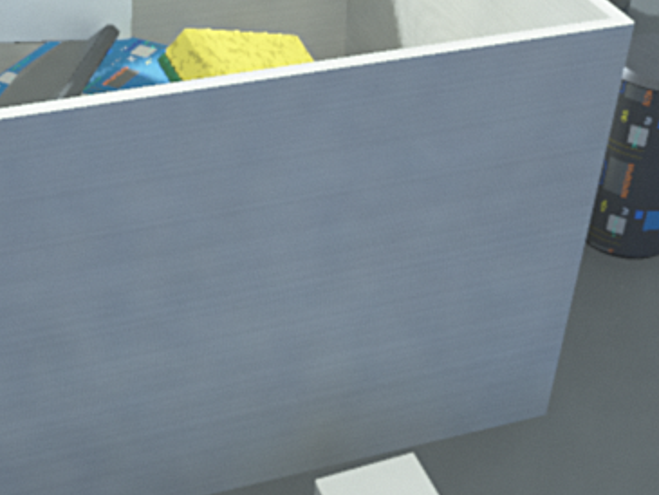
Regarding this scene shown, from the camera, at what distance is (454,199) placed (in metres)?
0.45

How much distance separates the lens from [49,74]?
511 millimetres

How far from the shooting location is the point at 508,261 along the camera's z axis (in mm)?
480

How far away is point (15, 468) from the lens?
45.5 cm

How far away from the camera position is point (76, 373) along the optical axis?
0.43 m

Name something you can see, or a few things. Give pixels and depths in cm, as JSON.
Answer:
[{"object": "can", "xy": [654, 145], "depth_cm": 60.8}]

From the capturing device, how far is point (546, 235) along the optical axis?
1.568 ft

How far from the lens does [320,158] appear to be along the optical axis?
1.346 ft

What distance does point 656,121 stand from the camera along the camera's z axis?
60.0 cm
